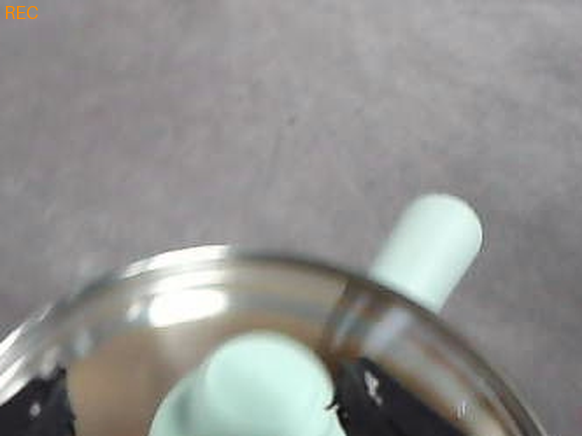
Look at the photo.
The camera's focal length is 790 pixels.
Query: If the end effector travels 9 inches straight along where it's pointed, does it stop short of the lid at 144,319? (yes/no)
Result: No
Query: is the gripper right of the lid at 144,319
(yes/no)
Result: Yes
